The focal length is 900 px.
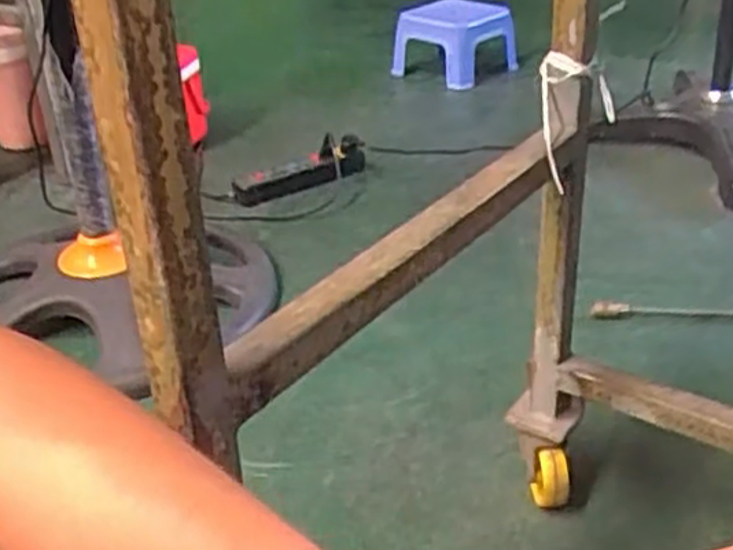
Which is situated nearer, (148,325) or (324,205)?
(148,325)

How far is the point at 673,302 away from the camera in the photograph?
1.352 m

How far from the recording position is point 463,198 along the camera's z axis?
2.231 feet

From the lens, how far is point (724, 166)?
1.616 metres

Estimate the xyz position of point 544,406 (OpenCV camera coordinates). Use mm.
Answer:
(187, 138, 946)

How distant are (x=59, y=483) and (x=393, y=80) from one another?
77.63 inches

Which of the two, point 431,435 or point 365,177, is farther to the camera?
point 365,177

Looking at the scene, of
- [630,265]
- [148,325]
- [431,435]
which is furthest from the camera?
[630,265]

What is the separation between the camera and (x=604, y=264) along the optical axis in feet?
4.590

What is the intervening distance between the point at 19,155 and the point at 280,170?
52.6 cm

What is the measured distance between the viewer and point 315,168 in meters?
1.652

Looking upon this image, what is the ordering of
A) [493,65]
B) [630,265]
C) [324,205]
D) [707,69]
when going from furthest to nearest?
1. [493,65]
2. [707,69]
3. [324,205]
4. [630,265]

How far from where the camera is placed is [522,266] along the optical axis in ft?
4.811

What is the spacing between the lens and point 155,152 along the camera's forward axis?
1.313 feet

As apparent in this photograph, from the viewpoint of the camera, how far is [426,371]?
1.177 meters

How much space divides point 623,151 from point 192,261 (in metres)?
1.475

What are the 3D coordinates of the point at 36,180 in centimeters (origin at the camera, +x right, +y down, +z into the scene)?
(-60.3, -17.3, 164.9)

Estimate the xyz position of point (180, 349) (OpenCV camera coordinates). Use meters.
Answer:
(-0.091, 0.036, 0.444)

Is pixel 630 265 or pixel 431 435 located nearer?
pixel 431 435

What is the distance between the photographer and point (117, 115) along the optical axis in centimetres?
38.9

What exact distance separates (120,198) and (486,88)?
1.668 m

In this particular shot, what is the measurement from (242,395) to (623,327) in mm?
882

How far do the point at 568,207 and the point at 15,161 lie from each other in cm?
129.2
